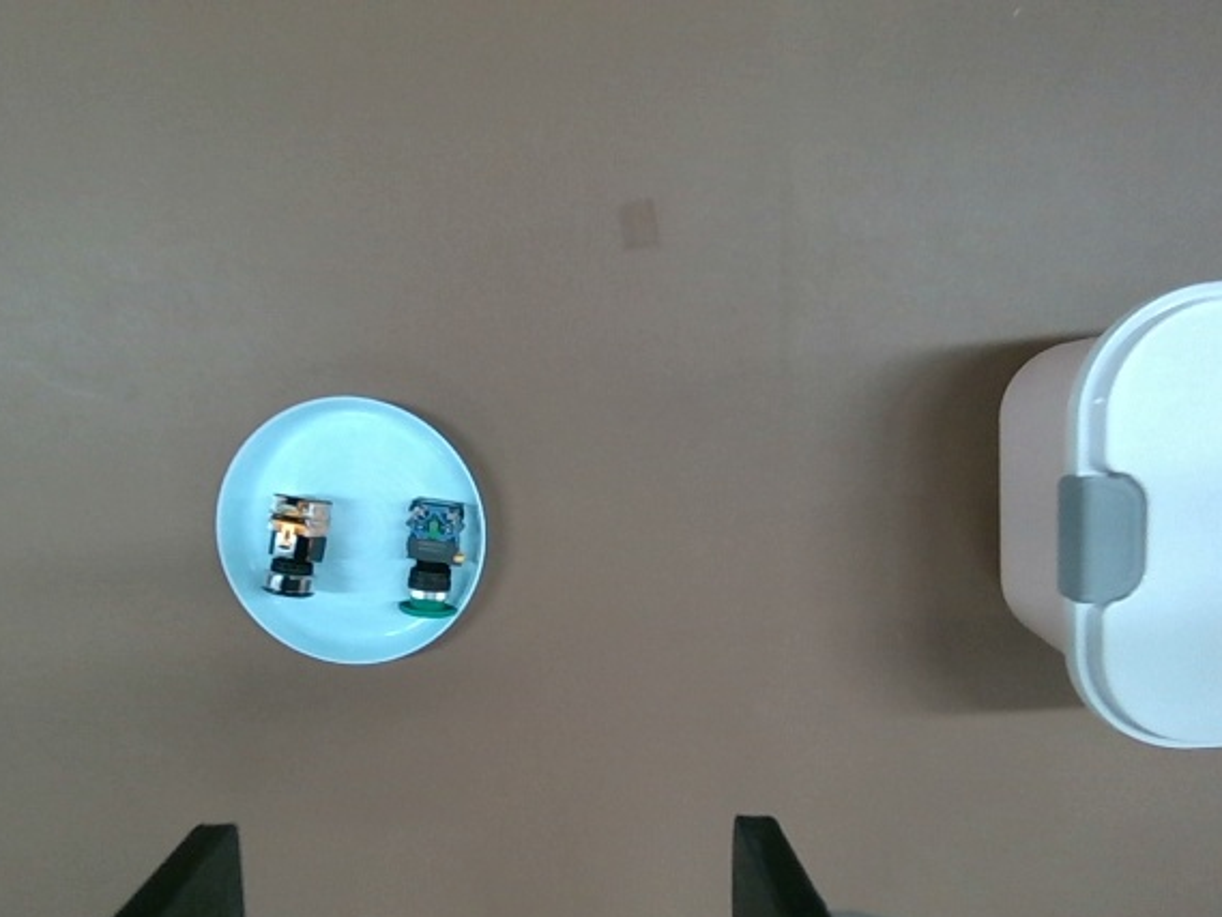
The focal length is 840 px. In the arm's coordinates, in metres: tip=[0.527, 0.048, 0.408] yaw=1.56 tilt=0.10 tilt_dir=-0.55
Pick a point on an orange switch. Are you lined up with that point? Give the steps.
Orange switch: at (297, 548)
Where the gripper would land: (562, 511)
Offset right in the picture ~ -0.174 m
Offset up in the picture ~ -0.018 m
Picture right, in the arm's axes = (cos(yaw), sin(yaw)) = (cos(1.56), sin(1.56)) = (0.011, 1.000)
Picture up, in the arm's axes = (-sin(yaw), cos(yaw)) = (-1.000, 0.011)
Move = offset right * picture right + offset up * picture up = -0.174 * (0.011, 1.000) + (-0.018) * (-1.000, 0.011) = (0.016, -0.174) m
Goal = tip + move = (0.527, 0.048) + (0.016, -0.174) = (0.543, -0.126) m
Distance to move = sqrt(0.016**2 + (-0.174)**2) = 0.175 m
Lined up (within 0.02 m)? 0.175 >= 0.02, so no
